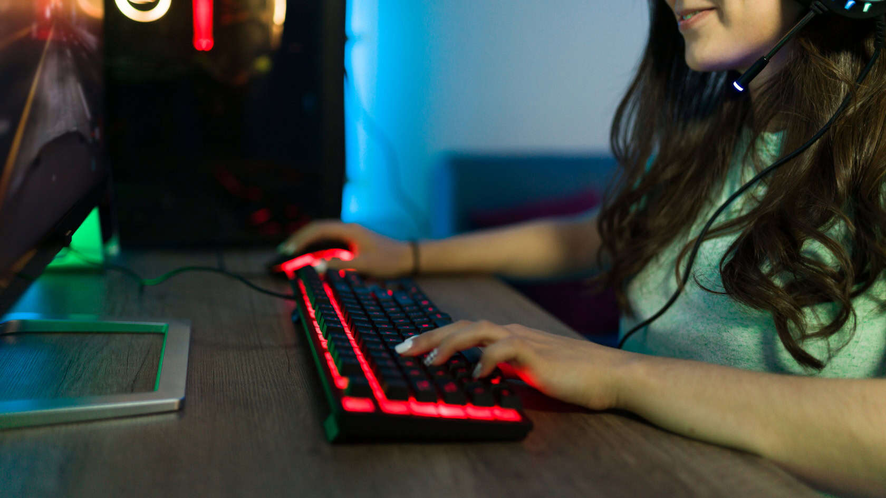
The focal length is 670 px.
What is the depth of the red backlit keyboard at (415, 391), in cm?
48.7
